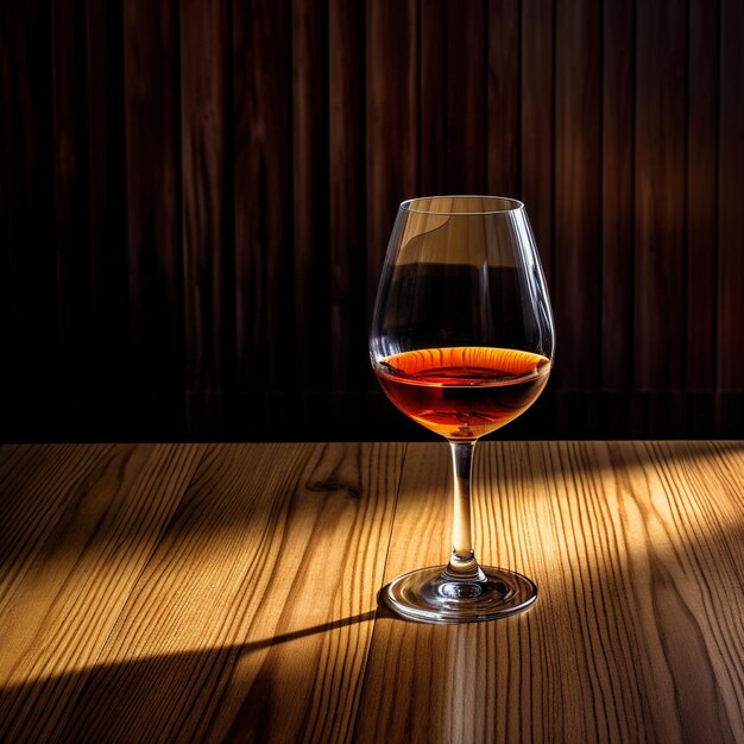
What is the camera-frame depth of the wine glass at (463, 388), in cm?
64.2
